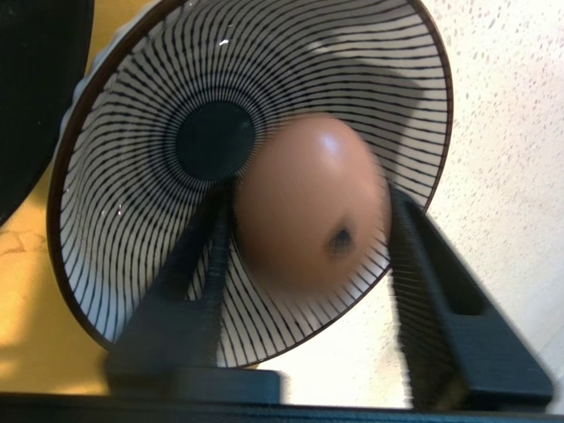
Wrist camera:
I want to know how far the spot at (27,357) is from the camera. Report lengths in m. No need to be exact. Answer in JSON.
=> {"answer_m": 0.15}
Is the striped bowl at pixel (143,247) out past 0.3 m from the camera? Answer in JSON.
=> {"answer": false}
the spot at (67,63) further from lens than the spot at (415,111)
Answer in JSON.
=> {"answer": false}
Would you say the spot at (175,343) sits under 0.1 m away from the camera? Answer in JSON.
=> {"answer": true}
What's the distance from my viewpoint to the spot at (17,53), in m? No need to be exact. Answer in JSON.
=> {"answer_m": 0.08}
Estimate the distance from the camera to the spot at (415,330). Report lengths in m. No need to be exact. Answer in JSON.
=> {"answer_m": 0.08}
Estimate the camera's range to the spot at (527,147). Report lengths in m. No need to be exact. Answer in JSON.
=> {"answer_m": 0.28}
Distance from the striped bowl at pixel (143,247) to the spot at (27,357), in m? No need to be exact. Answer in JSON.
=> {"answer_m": 0.08}
